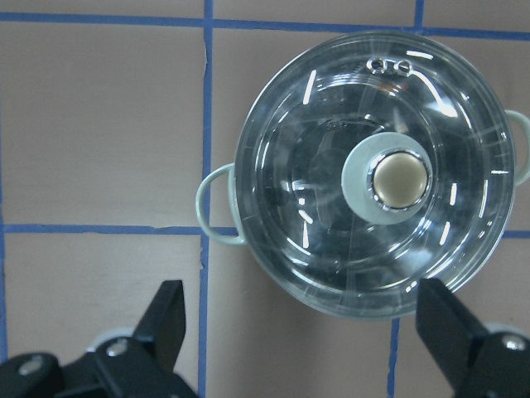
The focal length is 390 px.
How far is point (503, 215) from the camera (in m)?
0.335
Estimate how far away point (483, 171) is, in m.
0.340
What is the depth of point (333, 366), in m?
0.491
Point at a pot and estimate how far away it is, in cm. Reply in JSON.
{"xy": [374, 177], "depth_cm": 27.0}
